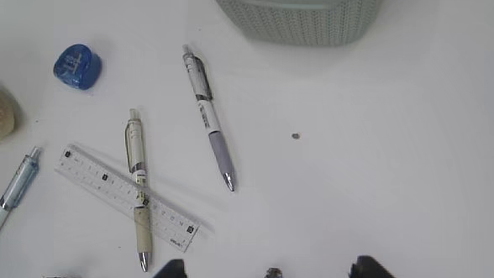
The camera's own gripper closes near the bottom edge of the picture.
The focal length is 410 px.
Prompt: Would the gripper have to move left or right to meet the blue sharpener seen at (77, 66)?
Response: left

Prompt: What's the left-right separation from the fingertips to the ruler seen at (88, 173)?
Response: left: 15.9 cm

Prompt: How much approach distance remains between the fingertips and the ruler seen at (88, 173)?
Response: about 25.5 cm

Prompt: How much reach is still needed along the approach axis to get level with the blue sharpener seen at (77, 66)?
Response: about 30.7 cm

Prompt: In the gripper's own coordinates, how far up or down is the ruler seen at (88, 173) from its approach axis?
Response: down: 7.6 cm

